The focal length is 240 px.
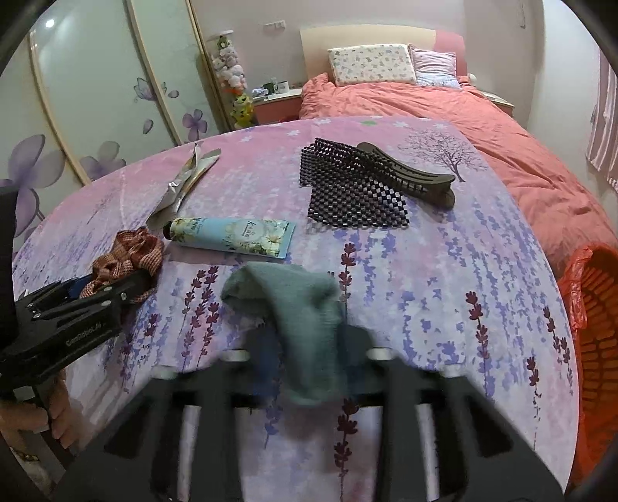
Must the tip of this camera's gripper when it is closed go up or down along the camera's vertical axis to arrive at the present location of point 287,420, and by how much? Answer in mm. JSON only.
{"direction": "down", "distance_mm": 48}

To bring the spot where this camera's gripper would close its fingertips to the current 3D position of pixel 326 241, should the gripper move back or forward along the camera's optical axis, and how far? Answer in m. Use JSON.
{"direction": "forward", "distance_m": 0.040}

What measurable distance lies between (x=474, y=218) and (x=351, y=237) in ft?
0.351

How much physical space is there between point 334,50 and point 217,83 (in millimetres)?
1082

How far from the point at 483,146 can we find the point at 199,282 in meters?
1.105

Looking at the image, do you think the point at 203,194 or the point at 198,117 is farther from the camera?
the point at 198,117

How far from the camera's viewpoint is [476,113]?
3.232 feet

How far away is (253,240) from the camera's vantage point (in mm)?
166

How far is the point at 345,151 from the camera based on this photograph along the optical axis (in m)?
0.218

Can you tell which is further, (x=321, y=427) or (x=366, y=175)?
(x=366, y=175)

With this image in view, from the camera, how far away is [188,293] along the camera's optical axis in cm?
15.9

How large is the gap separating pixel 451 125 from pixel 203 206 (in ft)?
1.219

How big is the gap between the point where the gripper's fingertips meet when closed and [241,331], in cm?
4.3

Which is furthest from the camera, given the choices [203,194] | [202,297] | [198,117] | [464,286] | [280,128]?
[198,117]

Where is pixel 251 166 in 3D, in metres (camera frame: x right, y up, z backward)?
(-0.068, 0.102, -0.266)

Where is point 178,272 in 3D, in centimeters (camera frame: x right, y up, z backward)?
(-10.7, -1.7, -17.5)

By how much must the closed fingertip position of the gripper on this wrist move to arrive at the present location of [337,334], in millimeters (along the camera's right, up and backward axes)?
(12, -1, 28)

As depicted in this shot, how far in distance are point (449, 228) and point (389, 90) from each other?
1.651m

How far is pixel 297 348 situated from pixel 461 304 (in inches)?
3.93

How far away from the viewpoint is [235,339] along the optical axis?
0.131 metres

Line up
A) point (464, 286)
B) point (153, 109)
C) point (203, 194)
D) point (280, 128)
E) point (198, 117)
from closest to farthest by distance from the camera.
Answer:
point (464, 286)
point (203, 194)
point (280, 128)
point (153, 109)
point (198, 117)

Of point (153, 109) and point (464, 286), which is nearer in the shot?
point (464, 286)

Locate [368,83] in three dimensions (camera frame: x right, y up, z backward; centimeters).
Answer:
(44.9, 126.0, -142.5)

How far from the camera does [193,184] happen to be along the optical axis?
0.268 m

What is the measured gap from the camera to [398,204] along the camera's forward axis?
17.8 cm

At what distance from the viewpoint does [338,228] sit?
0.177m

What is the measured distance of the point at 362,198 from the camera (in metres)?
0.192
